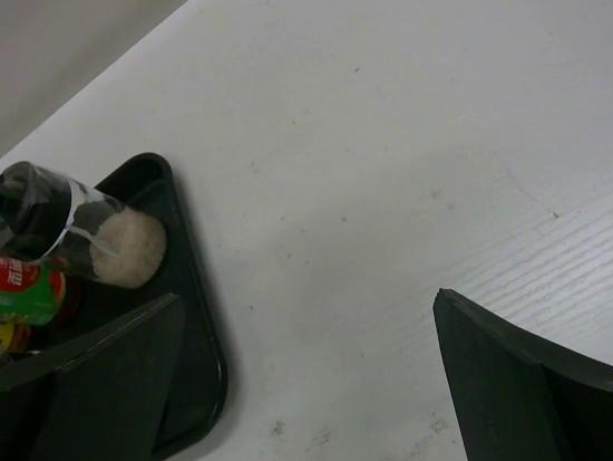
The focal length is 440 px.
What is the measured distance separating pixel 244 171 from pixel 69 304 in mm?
194

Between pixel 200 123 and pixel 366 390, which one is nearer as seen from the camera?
pixel 366 390

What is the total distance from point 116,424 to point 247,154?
27.1 cm

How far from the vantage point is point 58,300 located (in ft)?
1.220

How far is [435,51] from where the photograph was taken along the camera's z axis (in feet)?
0.980

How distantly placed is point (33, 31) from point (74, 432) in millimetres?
523

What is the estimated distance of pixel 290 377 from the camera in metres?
0.270

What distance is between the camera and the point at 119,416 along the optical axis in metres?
0.102

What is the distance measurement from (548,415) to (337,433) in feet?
0.638

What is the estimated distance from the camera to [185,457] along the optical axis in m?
0.287

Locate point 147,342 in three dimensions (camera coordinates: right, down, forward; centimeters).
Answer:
(-4.3, 3.0, 11.9)

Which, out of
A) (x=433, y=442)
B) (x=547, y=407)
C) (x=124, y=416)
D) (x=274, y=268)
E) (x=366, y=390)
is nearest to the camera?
(x=547, y=407)

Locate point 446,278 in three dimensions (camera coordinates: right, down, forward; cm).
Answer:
(7.9, 2.7, 24.5)

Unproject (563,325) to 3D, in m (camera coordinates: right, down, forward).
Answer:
(0.127, 0.047, 0.209)

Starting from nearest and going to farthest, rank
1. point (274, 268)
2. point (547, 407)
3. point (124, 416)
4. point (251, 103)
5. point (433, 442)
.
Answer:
point (547, 407) → point (124, 416) → point (433, 442) → point (274, 268) → point (251, 103)

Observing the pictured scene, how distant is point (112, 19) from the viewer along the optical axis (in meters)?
0.490

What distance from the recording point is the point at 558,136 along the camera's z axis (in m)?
0.241

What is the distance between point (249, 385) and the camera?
0.282m

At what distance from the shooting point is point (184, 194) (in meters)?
0.371

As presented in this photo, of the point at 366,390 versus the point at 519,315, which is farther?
the point at 366,390

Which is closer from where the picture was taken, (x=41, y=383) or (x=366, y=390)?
(x=41, y=383)

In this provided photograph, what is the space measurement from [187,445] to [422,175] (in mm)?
222

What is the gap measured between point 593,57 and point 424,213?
0.131 metres
